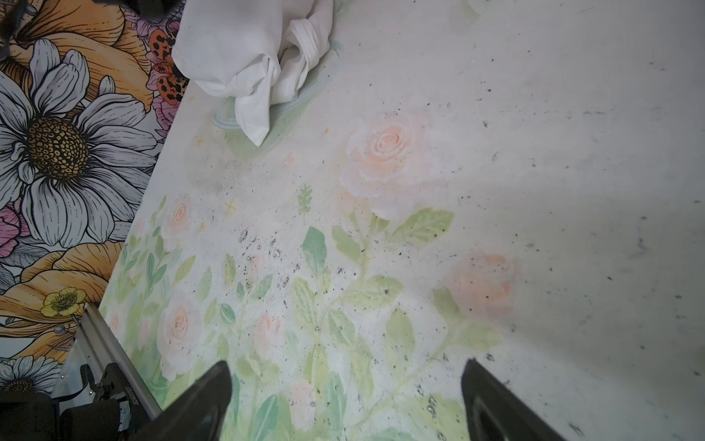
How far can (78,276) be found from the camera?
51.4 cm

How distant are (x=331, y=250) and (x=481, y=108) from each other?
7.23 inches

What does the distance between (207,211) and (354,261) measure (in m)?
0.280

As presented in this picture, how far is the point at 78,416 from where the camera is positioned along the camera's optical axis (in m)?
0.289

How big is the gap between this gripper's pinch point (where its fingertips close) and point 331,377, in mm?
152

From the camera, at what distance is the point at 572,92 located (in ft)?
0.599

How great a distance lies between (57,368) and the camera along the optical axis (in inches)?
20.43

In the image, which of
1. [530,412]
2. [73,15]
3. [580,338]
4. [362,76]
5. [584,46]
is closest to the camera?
[530,412]

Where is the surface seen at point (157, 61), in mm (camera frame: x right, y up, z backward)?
(-426, 357, -556)

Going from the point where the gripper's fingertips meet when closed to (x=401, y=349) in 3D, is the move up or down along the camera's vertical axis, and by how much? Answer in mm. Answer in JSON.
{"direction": "down", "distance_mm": 40}

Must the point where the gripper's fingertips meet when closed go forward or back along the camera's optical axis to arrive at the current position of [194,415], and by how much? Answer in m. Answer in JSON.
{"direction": "back", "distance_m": 0.024}

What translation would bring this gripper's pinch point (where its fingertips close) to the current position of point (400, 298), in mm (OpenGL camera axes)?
(47, -4, -117)

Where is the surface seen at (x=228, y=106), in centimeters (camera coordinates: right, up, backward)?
(-21.1, 20.7, -43.8)

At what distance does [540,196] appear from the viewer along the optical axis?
17.8cm

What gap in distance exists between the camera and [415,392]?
0.621 feet

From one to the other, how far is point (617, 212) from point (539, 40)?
0.469ft

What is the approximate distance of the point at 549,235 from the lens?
17.0 centimetres

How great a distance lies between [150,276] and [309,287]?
0.355 metres

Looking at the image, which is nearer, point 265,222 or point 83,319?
point 265,222

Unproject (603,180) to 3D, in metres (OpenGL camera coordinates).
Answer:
(0.170, 0.031, -0.163)

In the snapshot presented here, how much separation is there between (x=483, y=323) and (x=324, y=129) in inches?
9.94

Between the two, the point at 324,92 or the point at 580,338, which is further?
the point at 324,92

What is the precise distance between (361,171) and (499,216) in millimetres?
134

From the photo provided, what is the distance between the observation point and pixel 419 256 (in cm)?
21.1

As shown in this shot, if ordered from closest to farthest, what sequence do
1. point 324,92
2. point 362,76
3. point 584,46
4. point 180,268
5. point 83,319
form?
point 584,46, point 362,76, point 324,92, point 180,268, point 83,319

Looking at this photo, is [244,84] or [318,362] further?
[244,84]

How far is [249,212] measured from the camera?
0.339 m
